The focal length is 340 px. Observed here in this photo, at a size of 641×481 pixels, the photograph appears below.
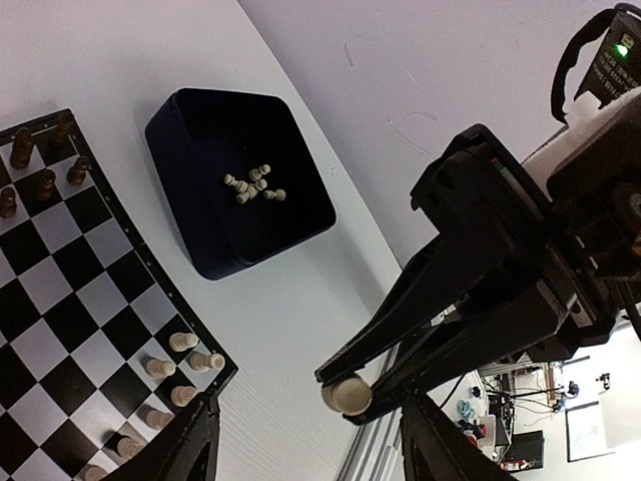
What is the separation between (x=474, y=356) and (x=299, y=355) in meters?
0.305

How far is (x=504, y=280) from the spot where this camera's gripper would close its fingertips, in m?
0.081

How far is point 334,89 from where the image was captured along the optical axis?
0.585 meters

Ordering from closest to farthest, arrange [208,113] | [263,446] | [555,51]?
[263,446] < [208,113] < [555,51]

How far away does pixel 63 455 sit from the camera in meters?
0.151

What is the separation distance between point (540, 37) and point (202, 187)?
0.548 metres

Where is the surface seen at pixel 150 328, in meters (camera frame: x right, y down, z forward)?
(-0.126, 0.073, 0.241)

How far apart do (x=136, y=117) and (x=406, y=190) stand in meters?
0.482

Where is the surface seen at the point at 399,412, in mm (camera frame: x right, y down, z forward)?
(24, 49, 83)

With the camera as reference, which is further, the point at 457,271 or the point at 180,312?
the point at 180,312

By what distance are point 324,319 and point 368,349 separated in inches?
13.15

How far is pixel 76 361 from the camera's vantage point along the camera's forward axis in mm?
186

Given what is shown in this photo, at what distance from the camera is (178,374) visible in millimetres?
246

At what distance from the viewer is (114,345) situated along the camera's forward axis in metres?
0.213

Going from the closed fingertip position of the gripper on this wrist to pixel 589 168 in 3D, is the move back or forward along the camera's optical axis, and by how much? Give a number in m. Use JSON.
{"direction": "back", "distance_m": 0.028}

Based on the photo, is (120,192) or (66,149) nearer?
(66,149)

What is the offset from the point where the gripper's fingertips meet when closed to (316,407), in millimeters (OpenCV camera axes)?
(7, 151, 276)

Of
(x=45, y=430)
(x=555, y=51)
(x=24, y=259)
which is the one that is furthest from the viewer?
(x=555, y=51)

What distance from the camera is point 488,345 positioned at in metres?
0.098

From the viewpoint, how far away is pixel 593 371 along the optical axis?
2.009 metres

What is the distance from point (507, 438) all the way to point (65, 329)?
3.094 metres

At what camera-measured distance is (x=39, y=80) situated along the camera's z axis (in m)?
0.223

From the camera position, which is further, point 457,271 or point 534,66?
point 534,66

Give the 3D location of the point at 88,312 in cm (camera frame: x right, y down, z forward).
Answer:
(-16.0, 5.5, 20.6)

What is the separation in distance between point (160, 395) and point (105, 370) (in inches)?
1.91

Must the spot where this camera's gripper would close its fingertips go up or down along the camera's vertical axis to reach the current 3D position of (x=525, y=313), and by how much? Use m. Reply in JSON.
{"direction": "up", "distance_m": 0.027}

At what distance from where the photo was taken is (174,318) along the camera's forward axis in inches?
10.29
